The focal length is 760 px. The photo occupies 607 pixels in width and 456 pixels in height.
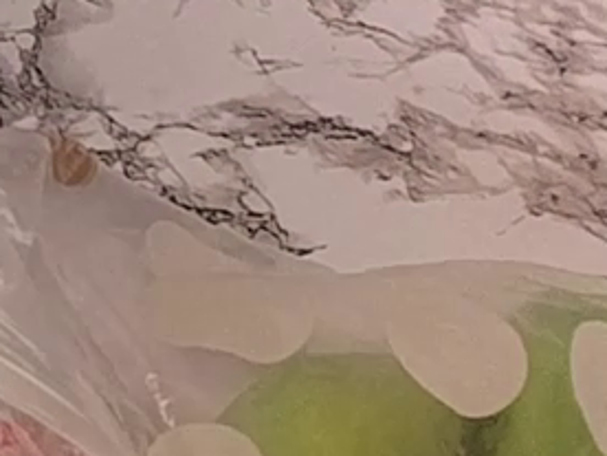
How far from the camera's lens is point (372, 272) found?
0.276m

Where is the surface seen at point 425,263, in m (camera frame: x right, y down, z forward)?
(0.044, 0.013, 0.273)

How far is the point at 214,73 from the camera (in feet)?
1.111

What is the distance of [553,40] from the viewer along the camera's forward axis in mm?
307

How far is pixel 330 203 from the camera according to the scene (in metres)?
0.295

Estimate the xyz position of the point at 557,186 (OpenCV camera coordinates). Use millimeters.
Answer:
(97, -14, 277)

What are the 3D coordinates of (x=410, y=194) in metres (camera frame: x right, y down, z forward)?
(0.041, -0.012, 0.290)

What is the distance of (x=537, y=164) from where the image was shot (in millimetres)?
283

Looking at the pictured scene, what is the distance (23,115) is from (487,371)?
0.251 m

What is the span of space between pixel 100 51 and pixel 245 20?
7.7 cm

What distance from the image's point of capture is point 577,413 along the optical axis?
224 millimetres

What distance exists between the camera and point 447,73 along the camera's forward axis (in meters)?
0.312

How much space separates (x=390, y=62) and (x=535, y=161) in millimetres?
78

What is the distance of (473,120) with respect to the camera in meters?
0.298

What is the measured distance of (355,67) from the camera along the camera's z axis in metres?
0.323
